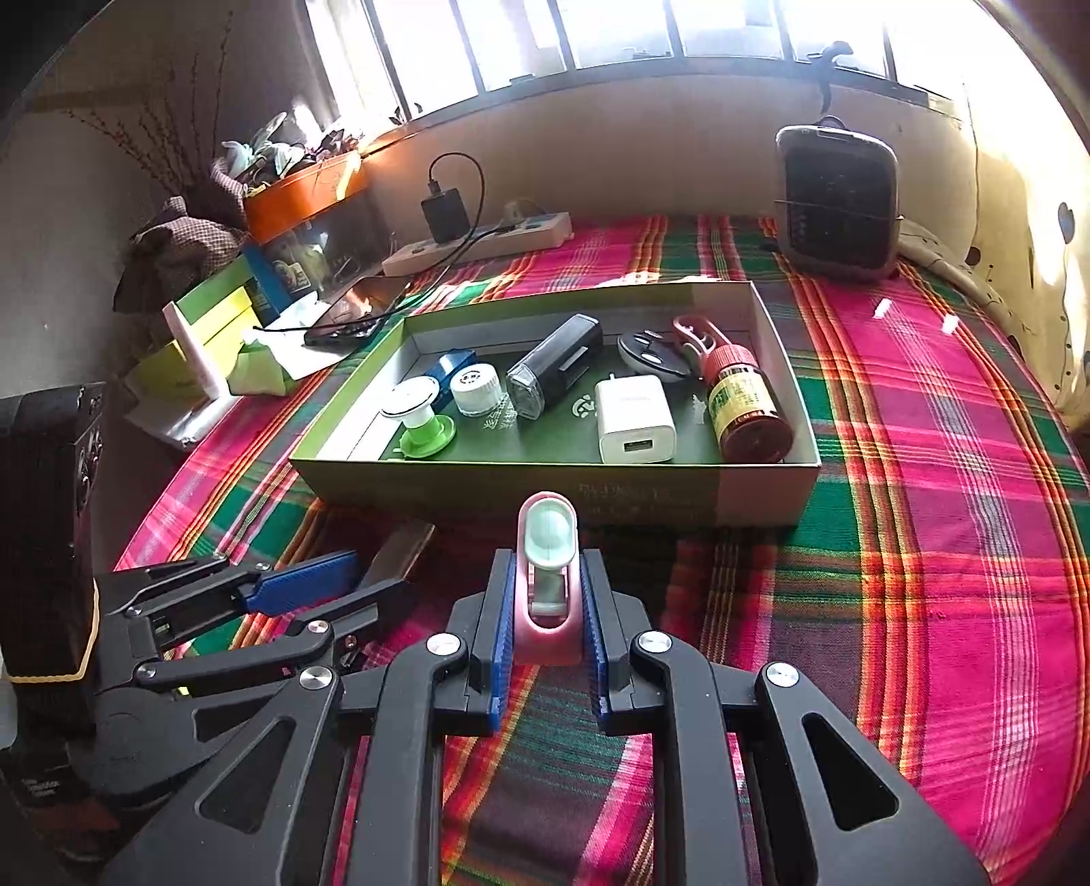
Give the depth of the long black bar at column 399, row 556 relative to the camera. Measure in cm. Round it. around 17 centimeters
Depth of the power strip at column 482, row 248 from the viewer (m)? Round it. around 0.46 meters
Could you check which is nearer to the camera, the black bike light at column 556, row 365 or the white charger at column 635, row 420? the white charger
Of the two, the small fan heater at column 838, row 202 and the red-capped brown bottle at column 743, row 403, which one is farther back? the small fan heater
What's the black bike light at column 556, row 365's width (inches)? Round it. around 1 inch
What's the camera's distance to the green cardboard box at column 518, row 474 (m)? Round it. around 0.16 meters
